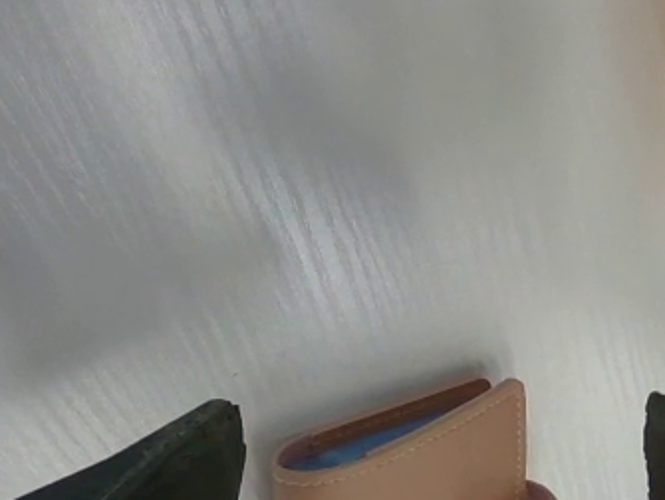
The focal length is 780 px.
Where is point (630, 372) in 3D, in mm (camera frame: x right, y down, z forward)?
(103, 42, 256)

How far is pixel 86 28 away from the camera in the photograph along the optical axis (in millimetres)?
156

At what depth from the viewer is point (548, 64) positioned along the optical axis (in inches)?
8.24

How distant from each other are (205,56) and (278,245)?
0.044 metres

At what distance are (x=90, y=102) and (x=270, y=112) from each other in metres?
0.037

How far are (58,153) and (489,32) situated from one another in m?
0.107

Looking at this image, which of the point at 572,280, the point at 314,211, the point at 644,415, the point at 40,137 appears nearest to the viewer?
the point at 40,137

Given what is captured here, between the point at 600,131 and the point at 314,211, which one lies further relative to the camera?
the point at 600,131

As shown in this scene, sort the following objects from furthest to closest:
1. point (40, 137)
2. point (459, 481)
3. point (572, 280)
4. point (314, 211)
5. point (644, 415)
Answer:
point (644, 415)
point (572, 280)
point (459, 481)
point (314, 211)
point (40, 137)

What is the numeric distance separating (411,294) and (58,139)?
3.65 inches

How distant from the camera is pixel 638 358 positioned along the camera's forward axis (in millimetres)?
256

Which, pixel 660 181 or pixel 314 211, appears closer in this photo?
pixel 314 211

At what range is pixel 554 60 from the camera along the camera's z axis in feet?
0.690

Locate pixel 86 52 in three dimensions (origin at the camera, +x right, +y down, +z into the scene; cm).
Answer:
(-4.6, -3.7, 15.7)

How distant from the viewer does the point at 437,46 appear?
0.631ft

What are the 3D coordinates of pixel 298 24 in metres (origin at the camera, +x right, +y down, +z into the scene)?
(-0.007, -0.048, 0.175)

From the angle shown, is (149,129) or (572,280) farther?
(572,280)

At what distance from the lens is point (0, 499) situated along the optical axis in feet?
0.545

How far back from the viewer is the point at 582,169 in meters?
0.224

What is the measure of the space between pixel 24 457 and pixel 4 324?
29 mm

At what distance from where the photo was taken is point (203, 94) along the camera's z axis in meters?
0.169

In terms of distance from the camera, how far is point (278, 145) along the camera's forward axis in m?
0.178

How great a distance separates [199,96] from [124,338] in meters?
0.054
